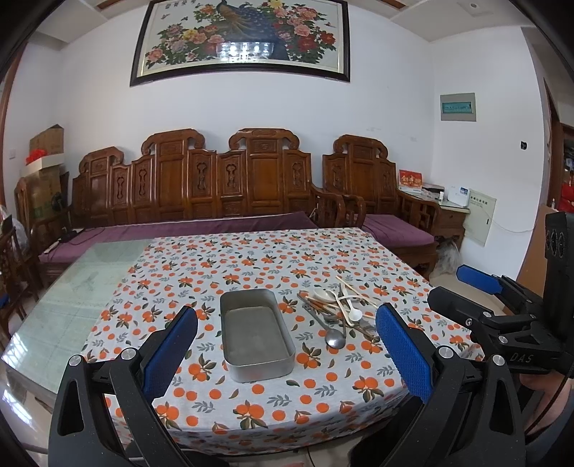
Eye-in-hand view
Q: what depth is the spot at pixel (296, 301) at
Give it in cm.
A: 54.5 cm.
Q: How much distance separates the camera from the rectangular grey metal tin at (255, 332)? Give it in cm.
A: 43.6 cm.
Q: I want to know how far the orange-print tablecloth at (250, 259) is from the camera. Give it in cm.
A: 74.6 cm.
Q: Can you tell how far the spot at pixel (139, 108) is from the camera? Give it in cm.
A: 120.0 cm.
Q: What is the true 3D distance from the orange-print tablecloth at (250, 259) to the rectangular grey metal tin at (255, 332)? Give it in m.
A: 0.343 m.
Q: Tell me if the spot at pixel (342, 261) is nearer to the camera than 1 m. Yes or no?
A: Yes.
